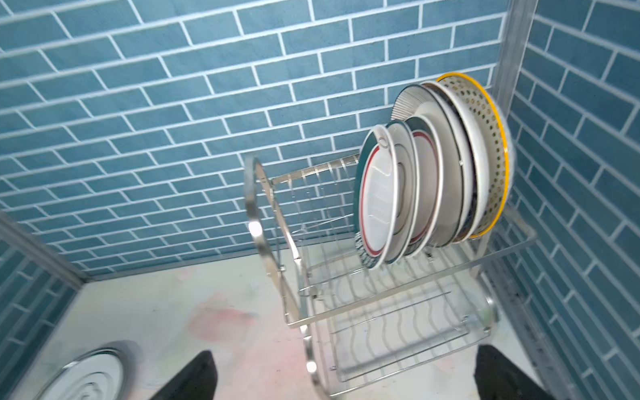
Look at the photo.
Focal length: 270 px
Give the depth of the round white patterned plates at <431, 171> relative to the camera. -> 31 cm
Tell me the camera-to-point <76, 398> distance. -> 62 cm
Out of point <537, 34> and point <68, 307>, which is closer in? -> point <537, 34>
